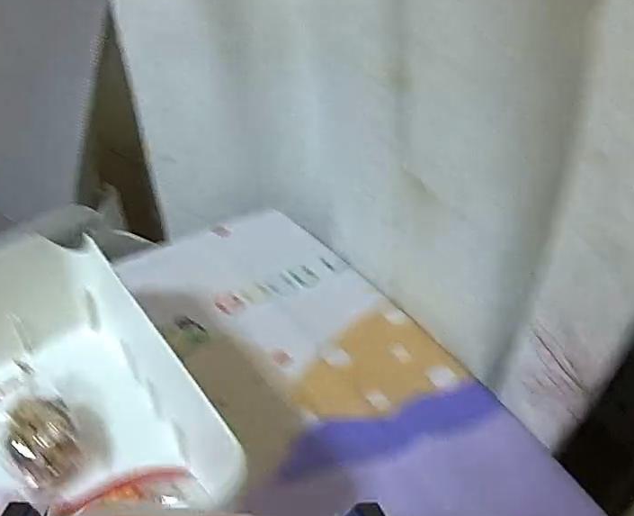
At what distance from the camera does point <527, 98> appear (cm)? A rough figure will do. Tell me briefly.

24 cm from the camera.

Range to point <166, 180> (cm)? A rough figure will do. Tell me briefly.

That's 55 cm.

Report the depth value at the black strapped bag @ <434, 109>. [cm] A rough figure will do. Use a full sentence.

This image doesn't seem to have a black strapped bag in it.

The cartoon tablecloth @ <506, 449> is how far from the camera (cm)? A rough figure will do. Tell me briefly.

About 30 cm from the camera.

